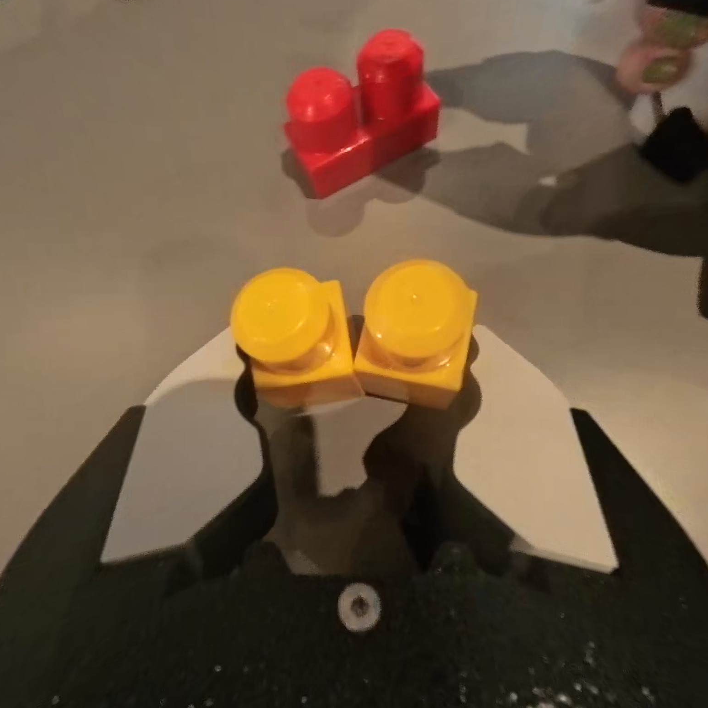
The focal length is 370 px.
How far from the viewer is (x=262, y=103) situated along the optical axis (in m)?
0.195

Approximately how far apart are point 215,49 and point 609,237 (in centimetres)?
23.3

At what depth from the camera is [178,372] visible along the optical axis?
10.0 cm

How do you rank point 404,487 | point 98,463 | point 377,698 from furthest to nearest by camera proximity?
point 404,487
point 98,463
point 377,698

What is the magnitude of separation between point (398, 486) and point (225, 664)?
0.094 m

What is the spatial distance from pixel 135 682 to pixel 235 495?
0.092 feet

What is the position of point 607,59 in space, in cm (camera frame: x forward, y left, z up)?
(17.3, -12.0, 13.9)

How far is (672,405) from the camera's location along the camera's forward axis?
0.420ft

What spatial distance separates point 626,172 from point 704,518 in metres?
0.135

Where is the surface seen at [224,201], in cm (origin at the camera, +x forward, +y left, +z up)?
(18.0, 6.3, 7.5)

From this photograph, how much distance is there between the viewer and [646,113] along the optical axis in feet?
0.455

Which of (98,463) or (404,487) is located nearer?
(98,463)

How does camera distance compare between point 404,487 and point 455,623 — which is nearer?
point 455,623

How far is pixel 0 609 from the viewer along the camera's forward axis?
2.09 inches

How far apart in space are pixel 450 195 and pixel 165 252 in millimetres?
135

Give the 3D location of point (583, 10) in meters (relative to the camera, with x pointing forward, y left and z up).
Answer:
(0.183, -0.115, 0.173)

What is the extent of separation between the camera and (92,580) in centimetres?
5.6

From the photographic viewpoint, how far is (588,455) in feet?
0.252

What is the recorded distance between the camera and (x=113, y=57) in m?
0.222

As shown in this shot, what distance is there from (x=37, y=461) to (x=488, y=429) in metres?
0.178

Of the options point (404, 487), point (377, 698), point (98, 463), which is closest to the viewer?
point (377, 698)

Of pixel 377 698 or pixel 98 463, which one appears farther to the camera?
pixel 98 463

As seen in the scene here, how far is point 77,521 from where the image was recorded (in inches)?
2.52
